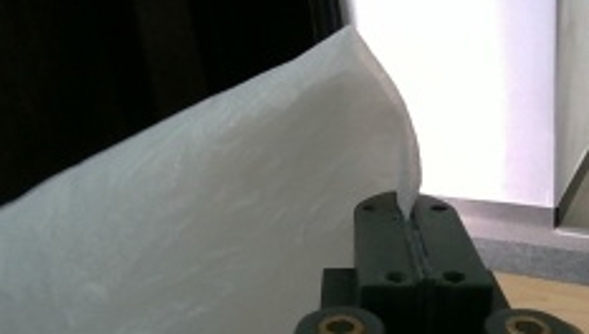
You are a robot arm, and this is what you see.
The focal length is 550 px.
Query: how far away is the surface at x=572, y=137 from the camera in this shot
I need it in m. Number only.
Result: 1.904
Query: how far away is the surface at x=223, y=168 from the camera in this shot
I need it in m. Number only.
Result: 0.152
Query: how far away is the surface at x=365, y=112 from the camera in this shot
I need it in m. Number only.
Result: 0.140
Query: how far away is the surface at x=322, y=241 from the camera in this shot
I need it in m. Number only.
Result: 0.133
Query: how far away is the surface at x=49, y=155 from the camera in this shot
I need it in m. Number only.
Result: 1.372
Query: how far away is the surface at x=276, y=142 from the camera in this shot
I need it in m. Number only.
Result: 0.147
